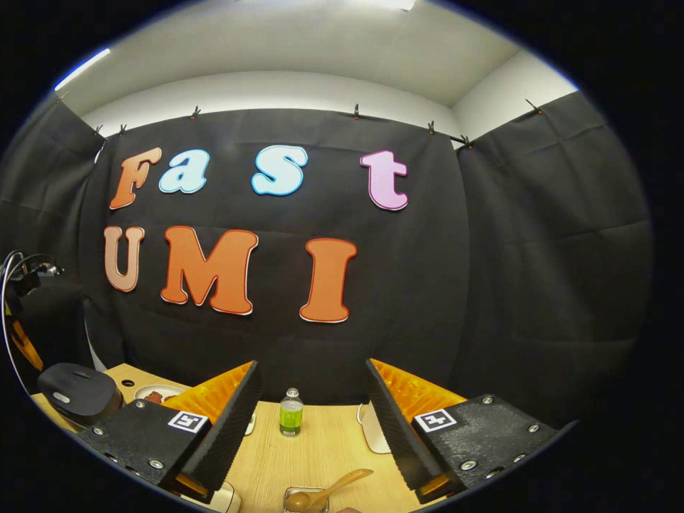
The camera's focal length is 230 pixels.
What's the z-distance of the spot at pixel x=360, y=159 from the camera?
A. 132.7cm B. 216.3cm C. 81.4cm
C
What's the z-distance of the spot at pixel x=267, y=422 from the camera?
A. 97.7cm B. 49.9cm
B
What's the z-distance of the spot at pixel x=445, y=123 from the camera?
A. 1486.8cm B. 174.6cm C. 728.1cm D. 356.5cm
B
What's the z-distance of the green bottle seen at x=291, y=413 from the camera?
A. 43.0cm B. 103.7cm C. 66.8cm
A
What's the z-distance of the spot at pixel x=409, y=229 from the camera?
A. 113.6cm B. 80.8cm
B
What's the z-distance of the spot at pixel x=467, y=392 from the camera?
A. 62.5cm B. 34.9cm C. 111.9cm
A
